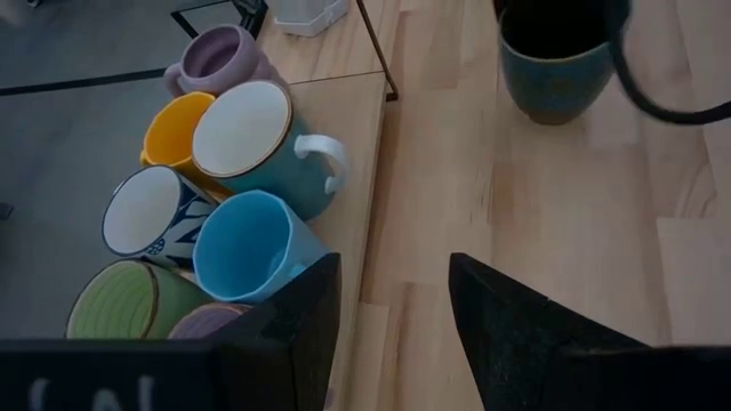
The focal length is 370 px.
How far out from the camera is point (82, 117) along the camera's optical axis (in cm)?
248.6

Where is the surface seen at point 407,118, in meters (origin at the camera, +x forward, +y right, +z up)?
(0.457, 0.049, 0.112)

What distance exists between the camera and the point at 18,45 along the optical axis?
3.257m

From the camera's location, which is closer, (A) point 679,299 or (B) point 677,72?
(A) point 679,299

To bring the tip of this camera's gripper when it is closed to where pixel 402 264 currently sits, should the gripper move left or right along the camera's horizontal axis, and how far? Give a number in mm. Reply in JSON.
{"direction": "right", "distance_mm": 25}

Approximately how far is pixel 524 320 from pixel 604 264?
0.316 meters

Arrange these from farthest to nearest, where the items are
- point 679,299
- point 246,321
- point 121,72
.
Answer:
1. point 121,72
2. point 679,299
3. point 246,321

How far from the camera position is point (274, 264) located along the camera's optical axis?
340mm

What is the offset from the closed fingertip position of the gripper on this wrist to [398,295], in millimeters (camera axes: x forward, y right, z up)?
(258, 20, -66)

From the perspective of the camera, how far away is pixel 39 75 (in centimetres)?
291.3

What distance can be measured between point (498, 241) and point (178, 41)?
281.2 centimetres

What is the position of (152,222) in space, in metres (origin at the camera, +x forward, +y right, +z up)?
(0.300, -0.176, -0.010)

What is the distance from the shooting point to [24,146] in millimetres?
2541

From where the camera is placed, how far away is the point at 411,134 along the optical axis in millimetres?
444

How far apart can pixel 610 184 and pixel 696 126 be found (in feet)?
0.322

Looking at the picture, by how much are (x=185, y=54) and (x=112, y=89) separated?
272.4cm

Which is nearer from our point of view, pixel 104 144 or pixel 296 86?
pixel 296 86

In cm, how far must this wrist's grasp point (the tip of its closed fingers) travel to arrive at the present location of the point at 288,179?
21.7

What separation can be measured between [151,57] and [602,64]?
292.7 cm

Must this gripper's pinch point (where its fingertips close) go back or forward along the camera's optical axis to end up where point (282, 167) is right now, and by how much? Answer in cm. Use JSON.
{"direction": "forward", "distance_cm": 18.4}

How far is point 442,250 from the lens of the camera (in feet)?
1.222

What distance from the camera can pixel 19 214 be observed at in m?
2.235

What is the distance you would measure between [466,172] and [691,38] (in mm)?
275

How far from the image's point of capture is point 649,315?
0.298 meters

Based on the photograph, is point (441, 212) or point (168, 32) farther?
point (168, 32)

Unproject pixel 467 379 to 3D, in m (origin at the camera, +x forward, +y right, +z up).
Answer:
(0.318, 0.086, -0.147)

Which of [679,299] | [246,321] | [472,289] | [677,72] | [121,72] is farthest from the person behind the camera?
[121,72]
